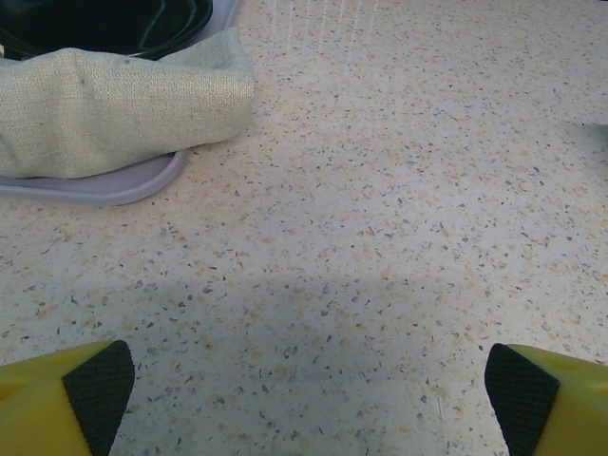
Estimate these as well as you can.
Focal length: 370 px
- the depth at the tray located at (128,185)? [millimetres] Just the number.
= 189
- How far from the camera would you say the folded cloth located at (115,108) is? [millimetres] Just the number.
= 164
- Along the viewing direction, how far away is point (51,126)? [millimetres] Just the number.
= 163
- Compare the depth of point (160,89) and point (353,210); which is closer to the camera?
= point (160,89)
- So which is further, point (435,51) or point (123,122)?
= point (435,51)
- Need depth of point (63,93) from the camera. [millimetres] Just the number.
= 158
